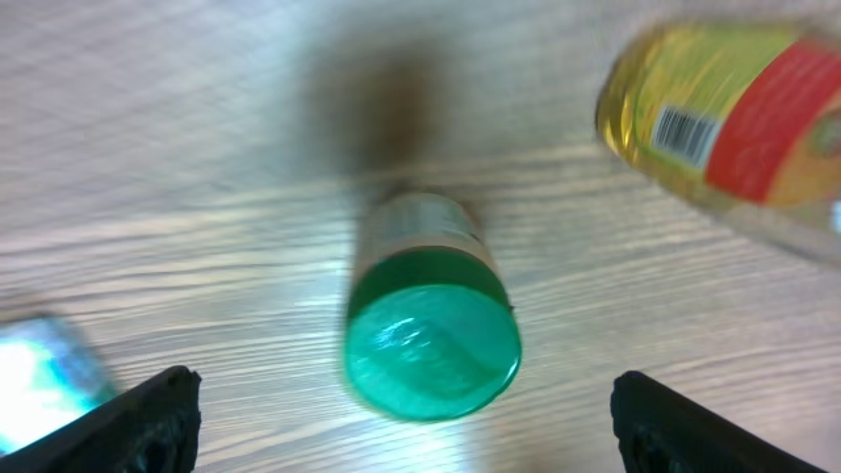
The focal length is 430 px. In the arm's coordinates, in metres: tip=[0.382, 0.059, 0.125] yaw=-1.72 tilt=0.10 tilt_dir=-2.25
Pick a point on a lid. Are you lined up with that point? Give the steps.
Lid: at (434, 350)
Spot straight below the gripper: (401, 248)
Offset right in the picture ≈ 0.010 m
Offset up in the picture ≈ -0.028 m
Picture right, in the arm's axes = (cos(yaw), sin(yaw)) = (cos(-1.72), sin(-1.72)) = (-0.149, -0.989)
Picture up, in the arm's axes = (-sin(yaw), cos(yaw)) = (0.989, -0.149)
Move = offset right × picture right + offset up × picture up = 0.010 × (-0.149, -0.989) + (-0.028) × (0.989, -0.149) = (-0.029, -0.006) m
Goal = tip + move = (0.382, 0.059) + (-0.029, -0.006) = (0.353, 0.053) m
Distance to move = √((-0.029)² + (-0.006)²) = 0.030 m
Lined up (within 0.02 m)? 0.030 ≥ 0.02, so no
